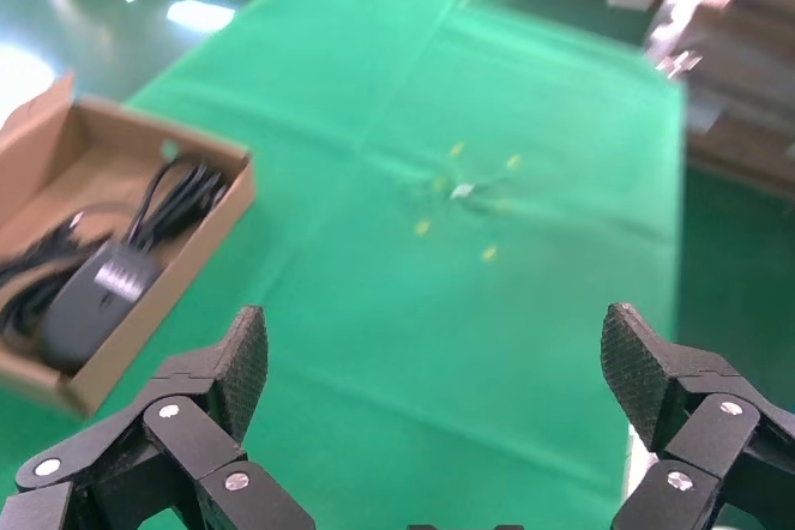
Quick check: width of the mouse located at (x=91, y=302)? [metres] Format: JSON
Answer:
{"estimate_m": 0.045}
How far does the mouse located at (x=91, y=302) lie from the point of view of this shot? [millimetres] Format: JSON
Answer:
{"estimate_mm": 354}
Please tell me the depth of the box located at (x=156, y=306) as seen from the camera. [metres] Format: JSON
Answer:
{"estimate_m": 0.386}
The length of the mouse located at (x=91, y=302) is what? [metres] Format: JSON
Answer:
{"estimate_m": 0.095}
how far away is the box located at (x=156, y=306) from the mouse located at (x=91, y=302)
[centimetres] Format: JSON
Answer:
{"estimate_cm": 4.4}
